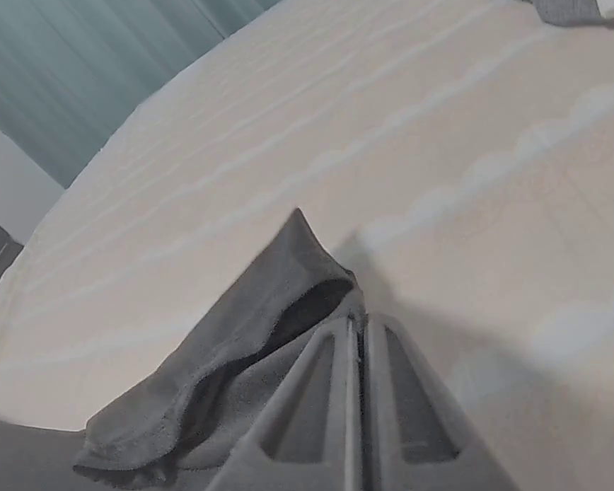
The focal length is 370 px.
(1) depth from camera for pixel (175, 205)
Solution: About 0.357 m.
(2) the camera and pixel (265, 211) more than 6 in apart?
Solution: Yes.
